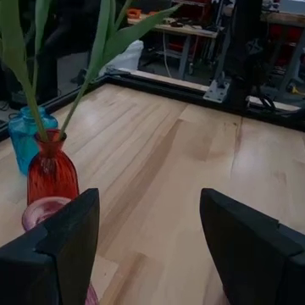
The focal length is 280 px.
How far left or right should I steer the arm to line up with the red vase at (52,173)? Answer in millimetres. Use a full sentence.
Measured left/right from the fingertips, the red vase at (52,173) sits 98 mm left.
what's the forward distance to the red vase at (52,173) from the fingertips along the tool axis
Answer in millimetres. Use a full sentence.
The fingertips would draw even with the red vase at (52,173) after a forward move of 197 mm.
